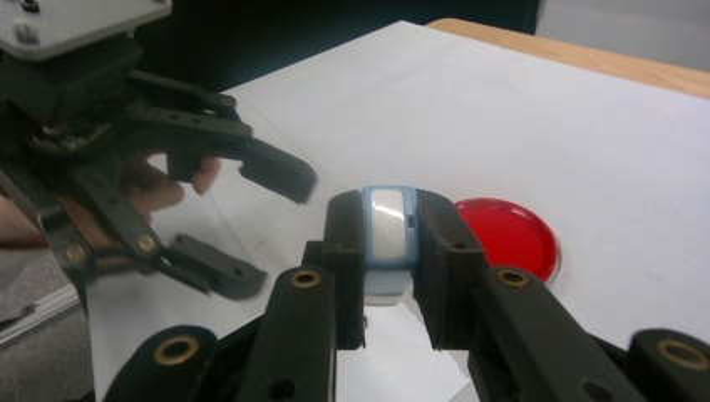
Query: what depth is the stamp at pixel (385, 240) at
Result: 9.1 centimeters
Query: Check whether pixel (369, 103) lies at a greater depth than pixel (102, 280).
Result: Yes
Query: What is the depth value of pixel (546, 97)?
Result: 35.2 centimeters
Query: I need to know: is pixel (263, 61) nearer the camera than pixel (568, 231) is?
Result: No
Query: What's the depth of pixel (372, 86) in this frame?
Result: 42.4 centimeters
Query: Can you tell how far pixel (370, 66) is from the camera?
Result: 46.6 centimeters
